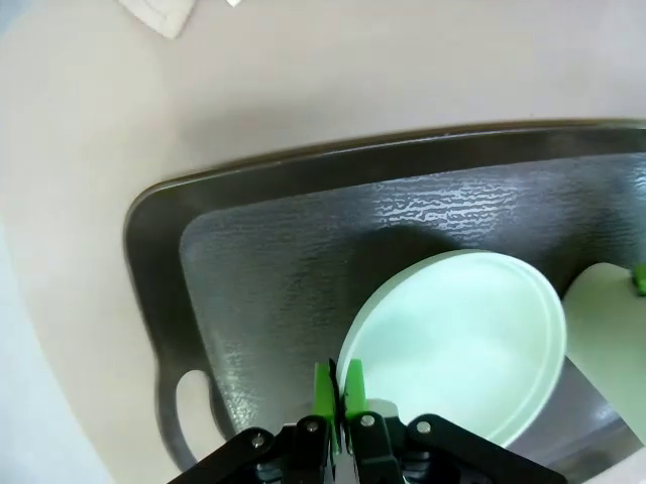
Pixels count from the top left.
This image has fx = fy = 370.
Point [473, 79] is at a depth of 18.0cm.
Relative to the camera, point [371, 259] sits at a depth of 19.6cm.
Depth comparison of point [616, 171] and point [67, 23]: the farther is point [616, 171].
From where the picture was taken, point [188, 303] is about 19.3cm away.
